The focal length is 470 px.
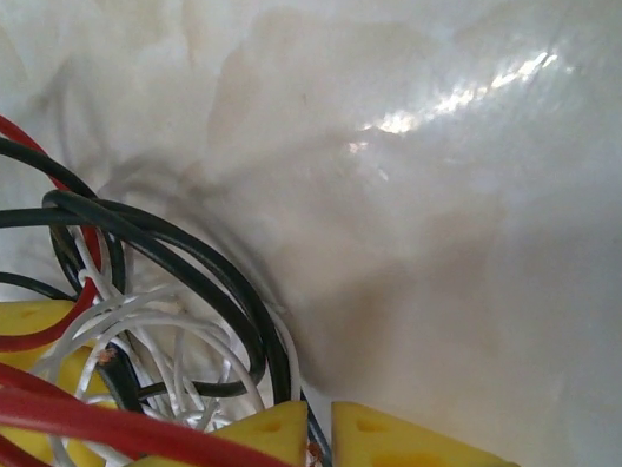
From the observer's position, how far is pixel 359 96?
0.065 meters

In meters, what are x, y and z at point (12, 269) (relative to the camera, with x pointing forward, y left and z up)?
(0.166, 0.107, -0.013)

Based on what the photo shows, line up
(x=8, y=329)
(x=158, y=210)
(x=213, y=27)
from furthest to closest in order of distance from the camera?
(x=8, y=329), (x=158, y=210), (x=213, y=27)

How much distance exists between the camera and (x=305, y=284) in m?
0.086

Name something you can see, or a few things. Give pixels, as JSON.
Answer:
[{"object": "red cable", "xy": [58, 415]}]

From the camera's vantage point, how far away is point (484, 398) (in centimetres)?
7.3

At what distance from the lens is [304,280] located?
0.085 m

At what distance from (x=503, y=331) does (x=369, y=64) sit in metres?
0.042

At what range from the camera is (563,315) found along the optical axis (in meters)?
0.061

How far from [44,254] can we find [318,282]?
105mm

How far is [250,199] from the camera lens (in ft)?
0.278

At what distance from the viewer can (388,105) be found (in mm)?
63

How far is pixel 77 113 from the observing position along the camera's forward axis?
0.341 feet

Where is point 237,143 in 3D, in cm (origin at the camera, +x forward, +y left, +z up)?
(8.1, 1.3, 1.6)

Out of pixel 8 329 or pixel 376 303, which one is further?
pixel 8 329

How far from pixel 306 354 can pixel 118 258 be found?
54mm

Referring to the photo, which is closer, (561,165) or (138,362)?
(561,165)

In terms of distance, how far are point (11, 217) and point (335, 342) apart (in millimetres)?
69
